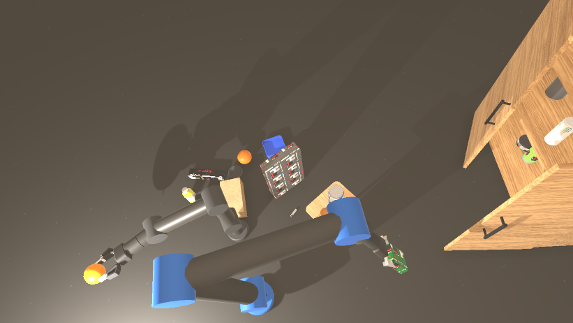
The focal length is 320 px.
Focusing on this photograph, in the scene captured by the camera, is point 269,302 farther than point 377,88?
No

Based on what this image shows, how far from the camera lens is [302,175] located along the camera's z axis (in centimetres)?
164.5

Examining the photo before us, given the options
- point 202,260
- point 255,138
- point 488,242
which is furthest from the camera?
point 255,138

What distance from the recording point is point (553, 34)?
1.043m

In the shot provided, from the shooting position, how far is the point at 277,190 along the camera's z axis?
158.6cm

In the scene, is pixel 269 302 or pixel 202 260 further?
pixel 269 302

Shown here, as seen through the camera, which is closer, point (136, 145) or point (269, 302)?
point (269, 302)

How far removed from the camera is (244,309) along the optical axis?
1255 mm

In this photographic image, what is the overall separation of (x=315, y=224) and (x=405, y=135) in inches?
40.56

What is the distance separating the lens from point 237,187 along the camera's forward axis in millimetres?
1622

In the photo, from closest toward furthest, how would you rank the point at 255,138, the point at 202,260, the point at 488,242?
the point at 202,260
the point at 488,242
the point at 255,138

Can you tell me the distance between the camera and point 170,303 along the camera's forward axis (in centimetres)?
81.9

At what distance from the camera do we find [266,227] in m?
1.589

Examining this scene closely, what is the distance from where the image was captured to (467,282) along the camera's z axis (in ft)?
4.540

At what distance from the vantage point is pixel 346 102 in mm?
1895

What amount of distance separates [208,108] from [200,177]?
1.590ft

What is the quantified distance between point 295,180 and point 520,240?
3.187 feet

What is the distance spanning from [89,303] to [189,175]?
2.486 feet

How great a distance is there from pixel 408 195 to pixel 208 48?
5.348ft

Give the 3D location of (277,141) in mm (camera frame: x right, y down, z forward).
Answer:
(-53, -113, 1815)

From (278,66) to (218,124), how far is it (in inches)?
21.90

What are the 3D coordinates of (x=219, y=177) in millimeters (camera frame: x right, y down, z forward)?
(-360, 87, 1710)

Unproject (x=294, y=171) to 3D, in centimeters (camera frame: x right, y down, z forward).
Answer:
(3.9, 4.9, 155.6)
